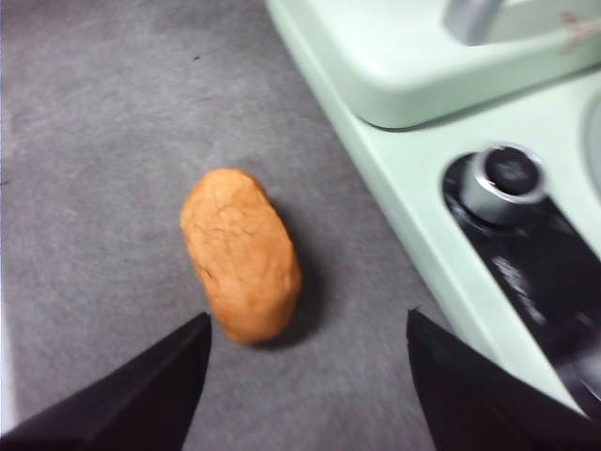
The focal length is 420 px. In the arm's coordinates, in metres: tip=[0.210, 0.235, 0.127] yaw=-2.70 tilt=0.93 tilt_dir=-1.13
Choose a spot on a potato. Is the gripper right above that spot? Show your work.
Potato: at (241, 254)
Spot straight below the gripper: (306, 395)
Offset right in the image ≈ -0.031 m
Offset up in the image ≈ 0.053 m
Image right, in the arm's axes = (cos(yaw), sin(yaw)) = (cos(-2.70), sin(-2.70)) = (-0.904, -0.427)
Image up, in the arm's axes = (-sin(yaw), cos(yaw)) = (0.427, -0.904)
Move = offset right * image right + offset up * image up = -0.031 * (-0.904, -0.427) + 0.053 * (0.427, -0.904) = (0.051, -0.035) m
Goal = tip + move = (0.210, 0.235) + (0.051, -0.035) = (0.261, 0.200) m
Distance to move = sqrt(0.051^2 + (-0.035)^2) = 0.062 m
Lined up (within 0.02 m)? 0.062 >= 0.02, so no
